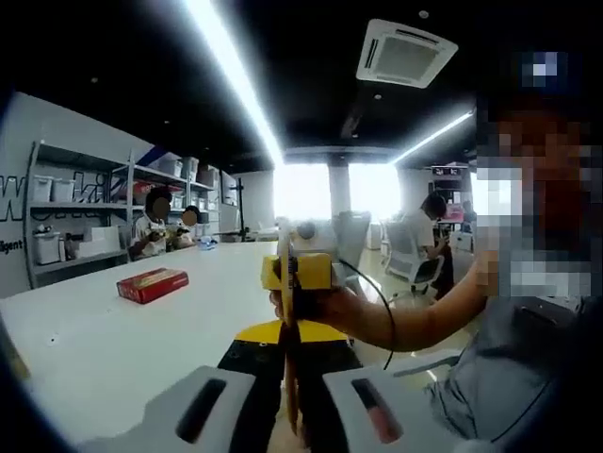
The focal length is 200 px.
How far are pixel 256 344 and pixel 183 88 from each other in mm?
3082

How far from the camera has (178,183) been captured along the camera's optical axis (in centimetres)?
320.5

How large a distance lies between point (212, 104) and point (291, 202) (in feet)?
10.498

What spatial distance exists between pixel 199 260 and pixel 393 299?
190.5 centimetres

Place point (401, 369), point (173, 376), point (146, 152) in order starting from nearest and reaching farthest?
1. point (173, 376)
2. point (401, 369)
3. point (146, 152)

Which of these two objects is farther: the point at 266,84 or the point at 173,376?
the point at 266,84

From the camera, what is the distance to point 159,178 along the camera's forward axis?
108.27 inches

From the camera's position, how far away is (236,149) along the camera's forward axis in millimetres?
4442

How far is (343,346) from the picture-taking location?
8.0cm

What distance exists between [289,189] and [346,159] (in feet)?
5.778

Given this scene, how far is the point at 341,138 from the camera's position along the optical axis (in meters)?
4.258

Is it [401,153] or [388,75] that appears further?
[401,153]

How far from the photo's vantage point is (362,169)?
5.149 m

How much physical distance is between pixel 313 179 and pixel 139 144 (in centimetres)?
420.1

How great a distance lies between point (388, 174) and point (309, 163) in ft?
7.439

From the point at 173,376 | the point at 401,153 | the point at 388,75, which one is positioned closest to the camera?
the point at 173,376

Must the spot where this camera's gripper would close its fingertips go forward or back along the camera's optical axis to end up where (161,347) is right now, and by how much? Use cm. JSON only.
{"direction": "forward", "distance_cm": 13.3}

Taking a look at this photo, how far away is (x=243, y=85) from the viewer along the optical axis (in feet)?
6.419

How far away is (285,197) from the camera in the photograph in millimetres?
5197

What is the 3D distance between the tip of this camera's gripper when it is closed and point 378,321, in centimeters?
22.6

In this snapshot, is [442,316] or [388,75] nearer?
[442,316]

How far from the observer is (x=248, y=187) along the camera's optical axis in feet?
17.226

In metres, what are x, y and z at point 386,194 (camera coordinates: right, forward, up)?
(2.484, 5.072, 0.934)

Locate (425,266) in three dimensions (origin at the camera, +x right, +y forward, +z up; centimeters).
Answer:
(114.8, 149.5, -33.6)

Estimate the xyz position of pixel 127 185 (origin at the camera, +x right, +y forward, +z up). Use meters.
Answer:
(-2.193, 1.858, 0.562)

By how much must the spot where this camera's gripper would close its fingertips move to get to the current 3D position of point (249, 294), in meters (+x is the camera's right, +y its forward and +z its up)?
(-0.142, 0.450, -0.150)

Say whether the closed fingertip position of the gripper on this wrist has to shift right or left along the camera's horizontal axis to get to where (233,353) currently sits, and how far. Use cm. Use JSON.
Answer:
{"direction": "left", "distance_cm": 2.6}
